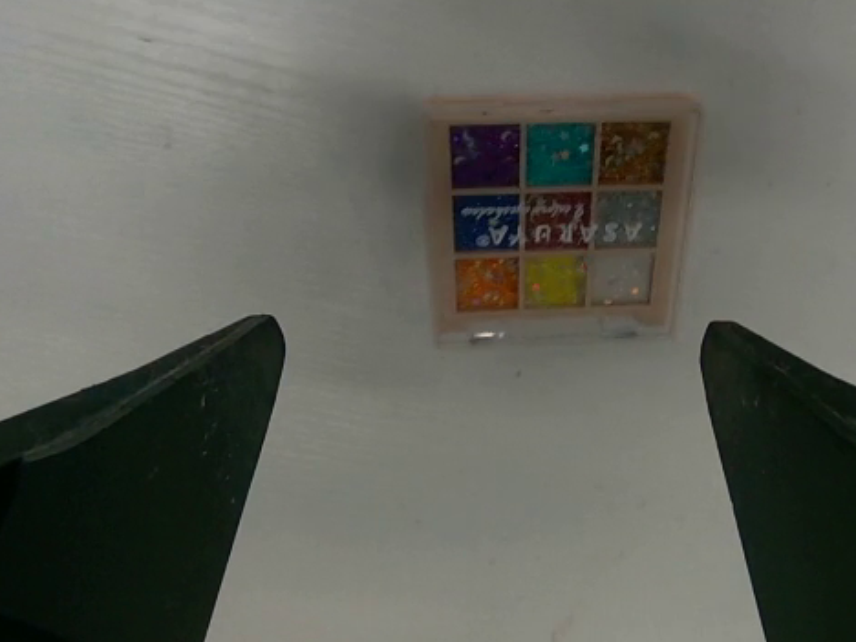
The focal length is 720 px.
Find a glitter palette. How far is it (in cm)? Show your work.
Pixel: (555, 194)
Endpoints: (428, 220), (686, 215)
Apparent size = sqrt((686 - 428)^2 + (220 - 215)^2) = 258 px
True size ≈ 7.0 cm
Depth = focal length * true size / apparent size = 720 * 7.0 / 258 = 19.5 cm
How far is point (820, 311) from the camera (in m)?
0.218
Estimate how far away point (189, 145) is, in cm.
17.7
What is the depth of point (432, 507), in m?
0.247
